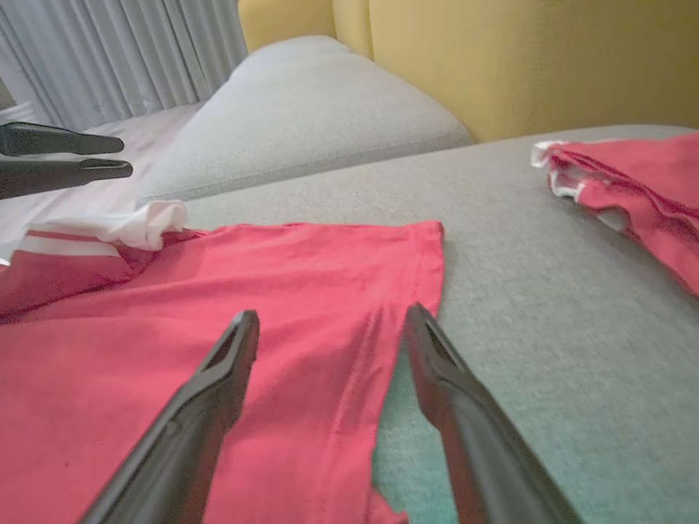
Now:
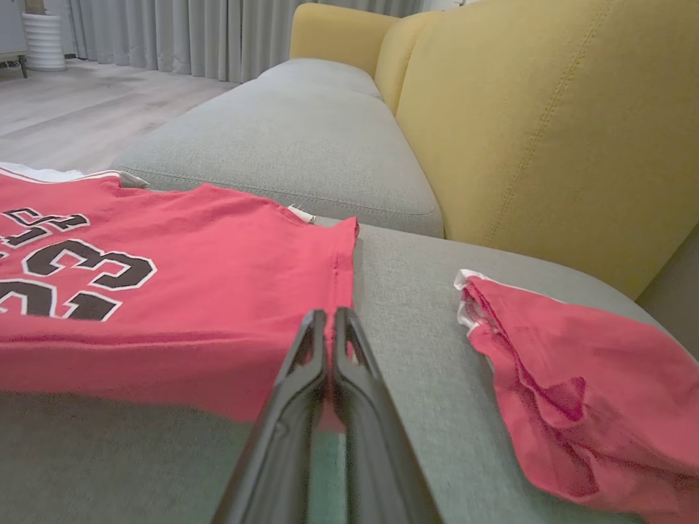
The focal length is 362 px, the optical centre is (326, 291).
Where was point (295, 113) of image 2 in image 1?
[281, 91]
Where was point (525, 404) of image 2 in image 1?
[677, 235]
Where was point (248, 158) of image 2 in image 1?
[258, 145]
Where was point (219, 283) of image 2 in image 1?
[299, 243]
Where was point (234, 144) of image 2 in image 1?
[239, 138]
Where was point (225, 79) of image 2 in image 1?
[196, 100]
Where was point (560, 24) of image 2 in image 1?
out of view
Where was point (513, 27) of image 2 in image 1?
out of view
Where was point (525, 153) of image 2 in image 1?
[539, 24]
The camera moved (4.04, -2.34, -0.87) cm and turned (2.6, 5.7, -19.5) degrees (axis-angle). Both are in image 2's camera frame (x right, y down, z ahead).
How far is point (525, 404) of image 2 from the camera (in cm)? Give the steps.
Same point in image 1: (677, 235)
Lens distortion: too large to triangulate
Depth by eye: about 18.3 cm
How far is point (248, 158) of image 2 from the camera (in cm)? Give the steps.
Same point in image 1: (258, 145)
Lens distortion: small
With the camera's turn undone = (258, 145) rotated by (-2.6, -5.7, 19.5) degrees = (273, 141)
Shift in x = 273 - 248 = 25 px
Pixels from centre = 273 - 326 = -53 px
Depth = (focal length * move right - pixels from centre * move ahead) / shift = (362 * 4.04 - (-53) * (-0.87)) / 25 = (1462.48 - 46.11) / 25 = 1416.37 / 25 = 56.7 cm
